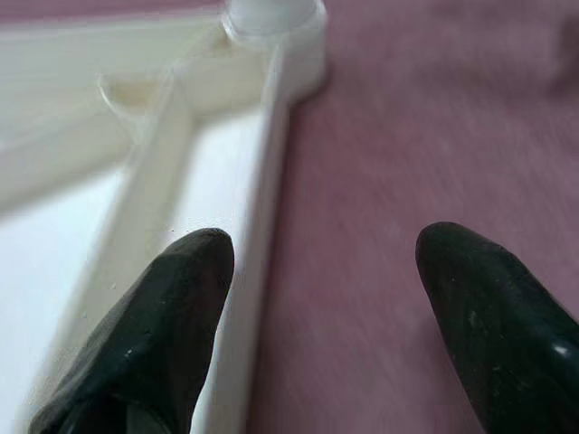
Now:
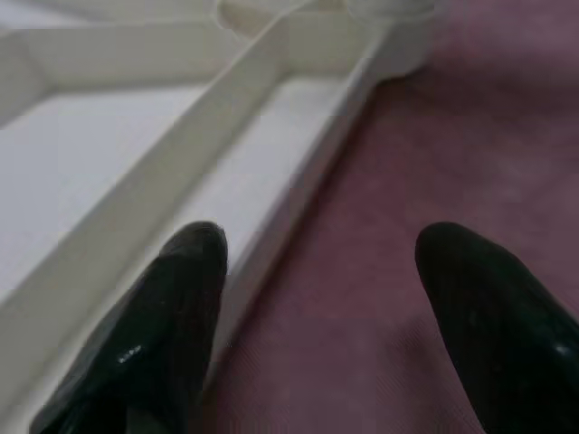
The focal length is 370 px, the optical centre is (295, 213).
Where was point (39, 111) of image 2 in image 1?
out of view
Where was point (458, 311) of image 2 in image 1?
on the gripper
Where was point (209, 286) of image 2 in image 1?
on the gripper
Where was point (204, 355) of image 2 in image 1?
on the gripper
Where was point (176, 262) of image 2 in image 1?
on the gripper
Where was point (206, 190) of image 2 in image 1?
hidden
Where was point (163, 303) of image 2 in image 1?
on the gripper
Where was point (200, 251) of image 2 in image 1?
on the gripper
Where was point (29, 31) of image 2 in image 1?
out of view
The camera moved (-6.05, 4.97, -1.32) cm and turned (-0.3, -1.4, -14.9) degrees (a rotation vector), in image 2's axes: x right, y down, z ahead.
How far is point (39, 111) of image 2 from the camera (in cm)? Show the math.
Match in image 1: out of view, so can't triangulate
Depth ≈ 23.8 cm
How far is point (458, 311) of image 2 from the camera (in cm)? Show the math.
Match in image 1: it moves with the camera, so can't triangulate
Depth ≈ 7.7 cm
